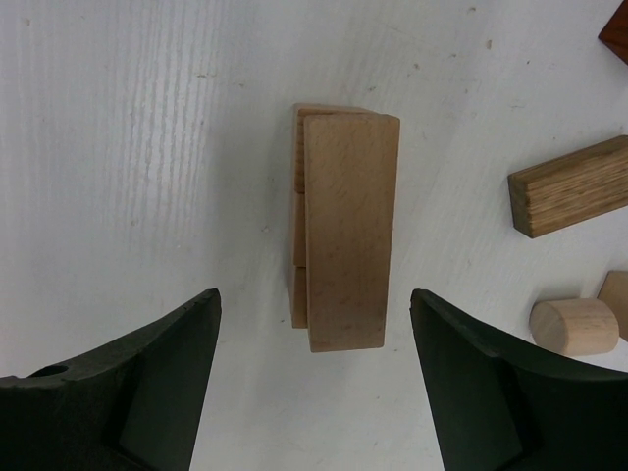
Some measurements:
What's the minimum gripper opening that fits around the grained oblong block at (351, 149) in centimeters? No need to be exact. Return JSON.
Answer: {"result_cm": 3}
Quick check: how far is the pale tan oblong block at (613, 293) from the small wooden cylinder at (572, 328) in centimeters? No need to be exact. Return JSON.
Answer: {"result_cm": 4}
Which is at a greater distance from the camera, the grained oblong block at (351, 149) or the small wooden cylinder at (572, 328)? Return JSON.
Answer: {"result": "small wooden cylinder"}
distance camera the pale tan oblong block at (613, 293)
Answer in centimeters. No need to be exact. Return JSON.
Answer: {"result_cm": 21}
